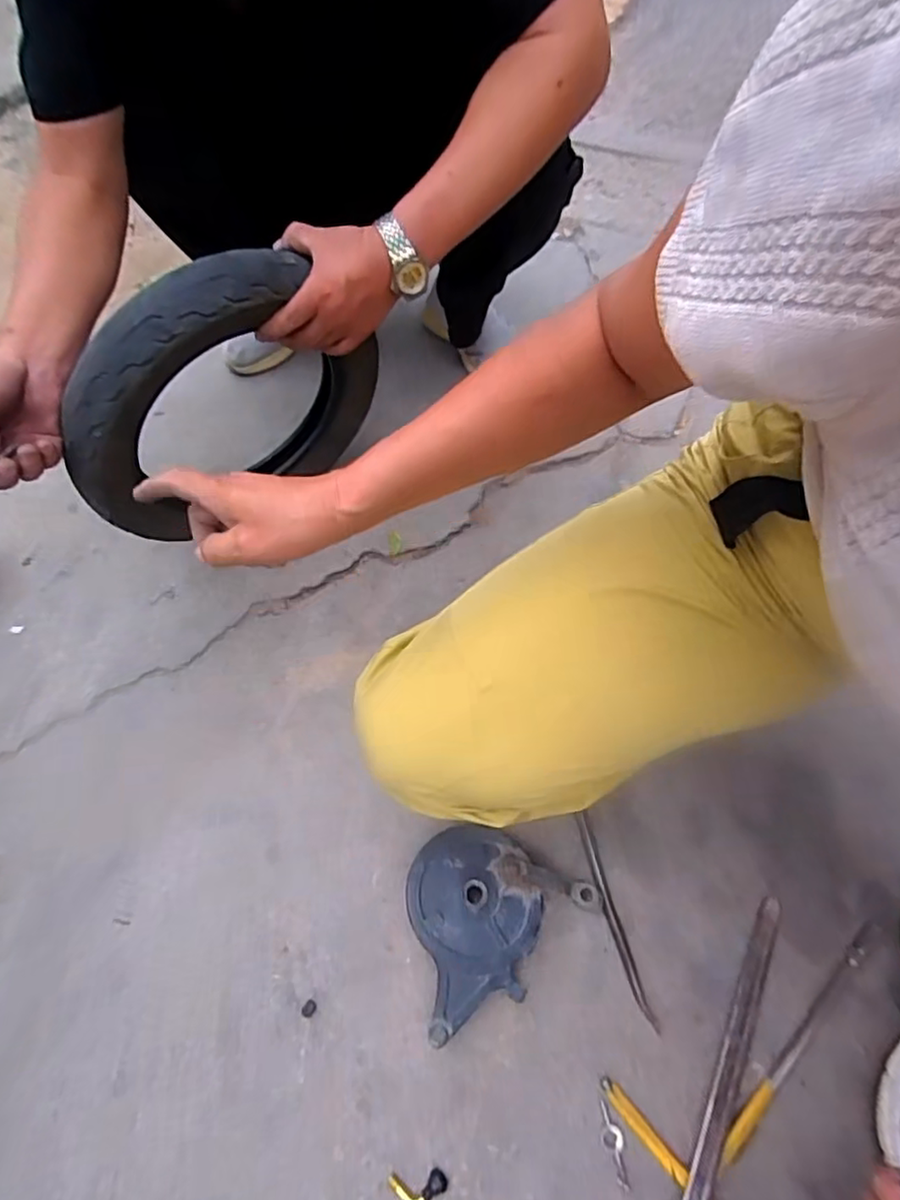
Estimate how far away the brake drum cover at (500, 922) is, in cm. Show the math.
Edge pixels: (560, 874), (428, 1039)
Actual size ≈ 20.0 cm
Size in pixels = √((560 - 428)² + (1039 - 874)²) = 211 px
Focal length ≈ 610 px
Distance from the camera = focal length × actual size / size in pixels = 610 × 20.0 / 211 = 57.8 cm
